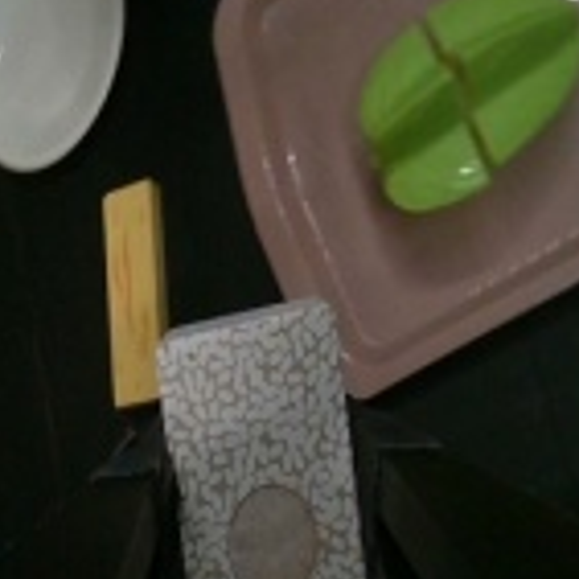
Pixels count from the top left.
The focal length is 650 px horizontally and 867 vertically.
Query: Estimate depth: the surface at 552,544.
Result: The camera is 3.4 inches from the surface at 552,544.
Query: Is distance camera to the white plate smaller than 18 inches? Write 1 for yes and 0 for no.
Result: 1
